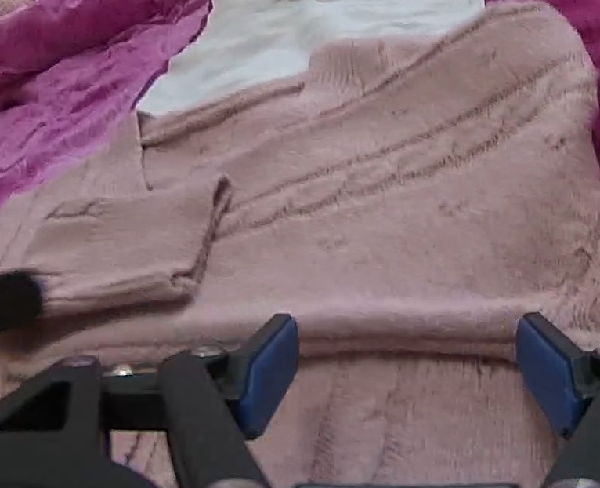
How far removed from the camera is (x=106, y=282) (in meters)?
0.252

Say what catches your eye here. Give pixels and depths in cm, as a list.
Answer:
- folded sleeve [125,242]: 27.7 cm
- sweater [439,188]: 21.5 cm

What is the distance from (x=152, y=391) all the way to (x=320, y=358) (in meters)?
0.108

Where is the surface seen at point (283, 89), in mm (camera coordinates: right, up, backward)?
(-11, 91, -338)

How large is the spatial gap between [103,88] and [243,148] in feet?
1.004

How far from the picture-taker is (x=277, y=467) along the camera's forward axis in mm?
169

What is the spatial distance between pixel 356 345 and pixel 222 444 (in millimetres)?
118

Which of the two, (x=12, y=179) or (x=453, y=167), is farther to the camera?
(x=12, y=179)

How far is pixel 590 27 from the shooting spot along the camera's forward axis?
25.0 cm

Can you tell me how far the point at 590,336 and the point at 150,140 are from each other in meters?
0.310

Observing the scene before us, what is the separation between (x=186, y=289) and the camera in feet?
0.782

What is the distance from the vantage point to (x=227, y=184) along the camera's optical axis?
11.07 inches

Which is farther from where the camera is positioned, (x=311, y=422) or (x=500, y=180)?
(x=500, y=180)

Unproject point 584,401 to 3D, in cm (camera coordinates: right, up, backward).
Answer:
(4.3, -2.6, -8.1)

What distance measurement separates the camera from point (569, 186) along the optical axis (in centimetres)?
17.4

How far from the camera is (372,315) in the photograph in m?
0.183

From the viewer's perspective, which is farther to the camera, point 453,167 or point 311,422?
point 453,167

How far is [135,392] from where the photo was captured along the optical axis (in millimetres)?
90
